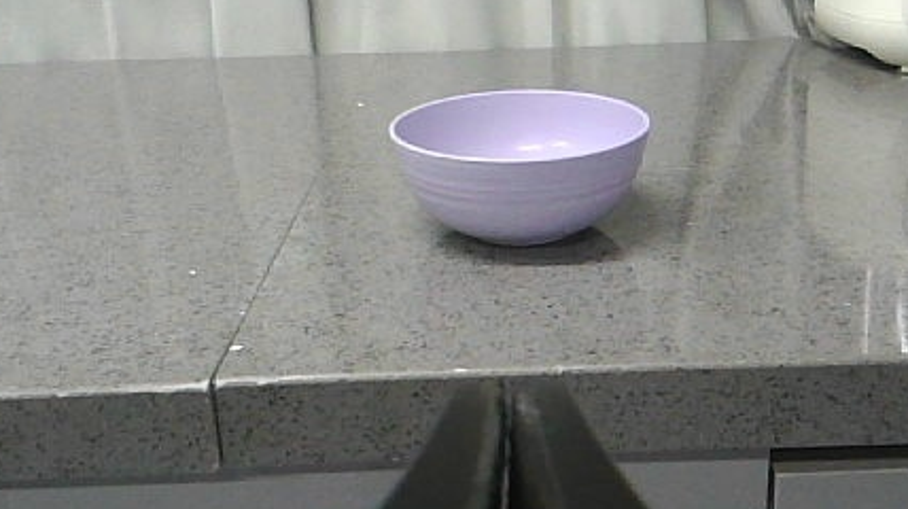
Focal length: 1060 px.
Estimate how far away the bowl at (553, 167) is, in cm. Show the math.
Physical span ≈ 11.5 cm
Edge pixels: (402, 167), (637, 167)
Span in the image = 637 − 402 = 235 px
Depth = focal length × physical span / span in the image = 1060 × 11.5 / 235 = 51.9 cm
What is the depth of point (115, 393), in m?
0.414
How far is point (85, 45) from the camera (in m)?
1.029
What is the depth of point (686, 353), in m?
0.427
